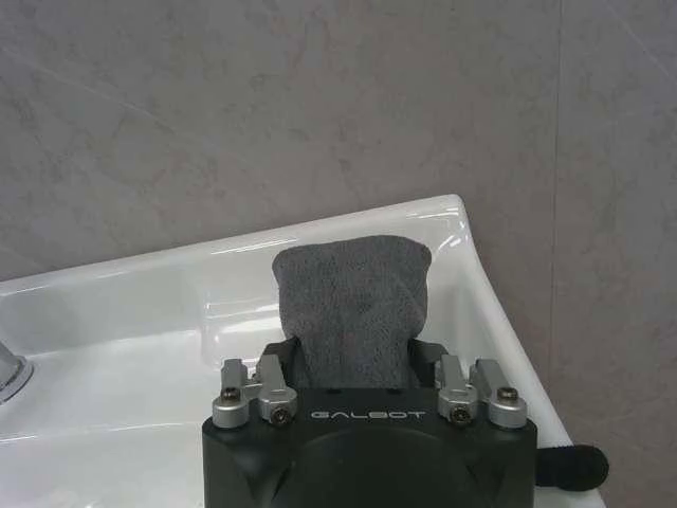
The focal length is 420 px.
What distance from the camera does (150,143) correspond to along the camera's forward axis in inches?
12.19

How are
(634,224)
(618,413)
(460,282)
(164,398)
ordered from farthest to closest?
1. (618,413)
2. (634,224)
3. (164,398)
4. (460,282)

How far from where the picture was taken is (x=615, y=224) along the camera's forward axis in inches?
13.31

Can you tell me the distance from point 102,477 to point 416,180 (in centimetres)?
31.1

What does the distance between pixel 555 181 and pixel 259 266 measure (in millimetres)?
242

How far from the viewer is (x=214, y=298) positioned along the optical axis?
33.6cm

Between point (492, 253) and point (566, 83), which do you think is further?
point (492, 253)

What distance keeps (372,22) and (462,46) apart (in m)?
0.062

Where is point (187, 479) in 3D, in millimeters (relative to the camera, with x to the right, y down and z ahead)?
(-94, 145, 266)

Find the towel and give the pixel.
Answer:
(354, 307)

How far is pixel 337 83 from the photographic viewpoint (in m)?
0.285

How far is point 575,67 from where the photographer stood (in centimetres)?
27.7

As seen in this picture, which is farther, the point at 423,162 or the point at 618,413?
the point at 618,413

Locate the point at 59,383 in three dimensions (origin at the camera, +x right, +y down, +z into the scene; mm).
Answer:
(-228, 106, 342)

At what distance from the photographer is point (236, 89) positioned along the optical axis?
0.289 meters

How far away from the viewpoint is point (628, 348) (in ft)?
1.335

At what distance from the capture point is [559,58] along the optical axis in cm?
27.4

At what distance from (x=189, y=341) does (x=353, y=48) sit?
0.259m
